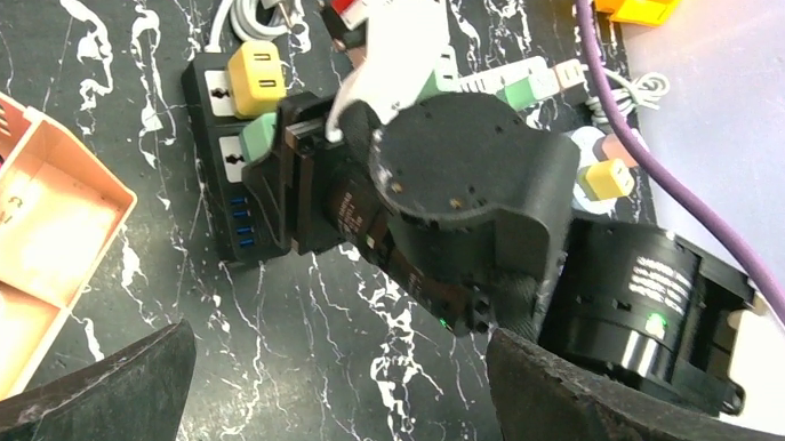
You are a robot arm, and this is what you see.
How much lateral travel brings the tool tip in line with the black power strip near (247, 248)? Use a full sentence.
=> Measured sideways from the fingers, the position of the black power strip is 3 inches left.
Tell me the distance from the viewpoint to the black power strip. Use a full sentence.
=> The camera's distance to the black power strip comes out to 14 inches.
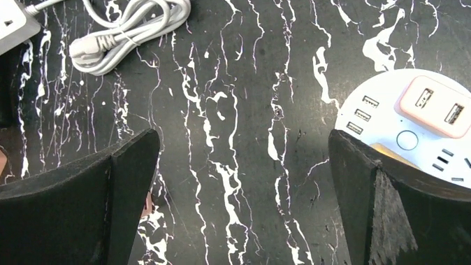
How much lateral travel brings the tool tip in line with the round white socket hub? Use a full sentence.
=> Measured sideways from the fingers, the position of the round white socket hub is 6 inches right.
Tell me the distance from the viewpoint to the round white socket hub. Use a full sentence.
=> The camera's distance to the round white socket hub comes out to 8 inches.
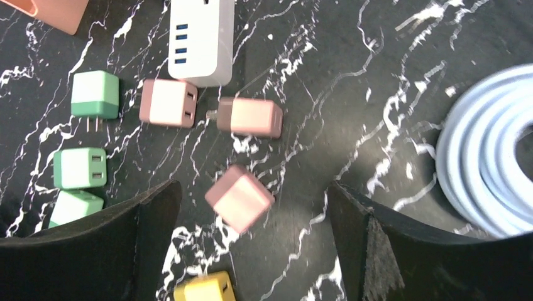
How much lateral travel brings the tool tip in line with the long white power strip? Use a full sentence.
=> Measured sideways from the fingers, the position of the long white power strip is 2 inches left.
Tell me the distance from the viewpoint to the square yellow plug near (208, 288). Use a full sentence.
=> The camera's distance to the square yellow plug near (208, 288) comes out to 9 inches.
